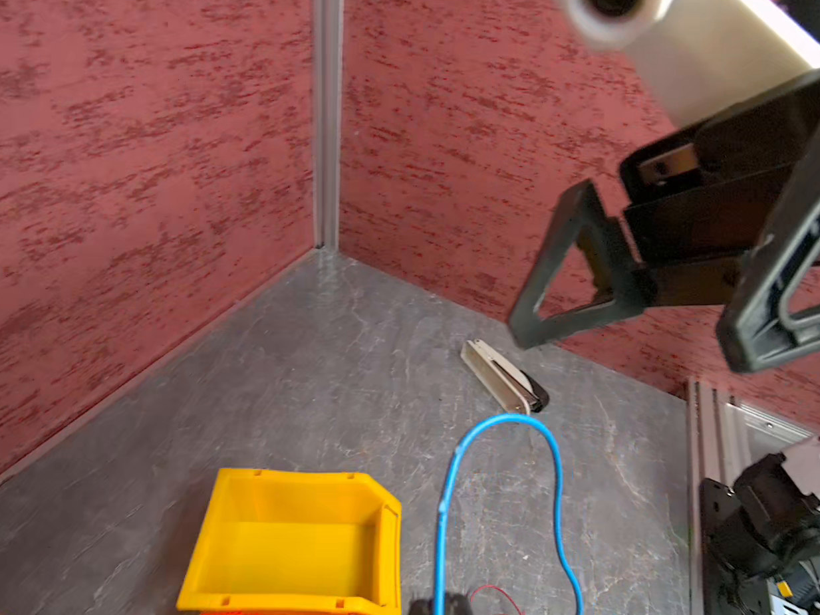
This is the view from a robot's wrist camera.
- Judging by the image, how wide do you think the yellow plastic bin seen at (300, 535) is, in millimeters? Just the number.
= 118
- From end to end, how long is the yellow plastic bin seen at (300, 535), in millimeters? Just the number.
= 181
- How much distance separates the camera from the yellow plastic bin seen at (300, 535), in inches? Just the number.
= 18.7
